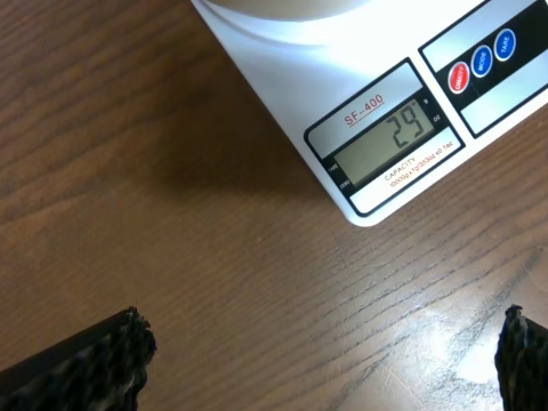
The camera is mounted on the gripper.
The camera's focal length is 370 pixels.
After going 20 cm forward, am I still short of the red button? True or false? False
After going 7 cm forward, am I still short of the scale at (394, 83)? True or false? True
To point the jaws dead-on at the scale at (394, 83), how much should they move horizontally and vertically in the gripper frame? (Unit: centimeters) Right: 3.5 cm; up: 4.5 cm
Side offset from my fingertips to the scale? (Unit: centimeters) Right: 3.5 cm
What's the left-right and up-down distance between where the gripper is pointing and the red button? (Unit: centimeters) Right: 6.9 cm; up: 4.9 cm
